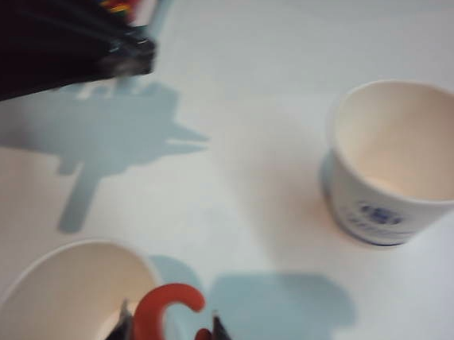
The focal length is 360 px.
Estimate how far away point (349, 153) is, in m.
0.219
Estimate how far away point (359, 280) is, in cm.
22.0
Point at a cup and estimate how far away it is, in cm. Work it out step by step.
Location: (375, 121)
Endpoints: (391, 80), (391, 245)
Apparent size = 245 − 80 = 165 px
Actual size ≈ 9.2 cm
Depth = focal length × actual size / apparent size = 360 × 9.2 / 165 = 20.1 cm
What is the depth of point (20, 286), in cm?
15.8
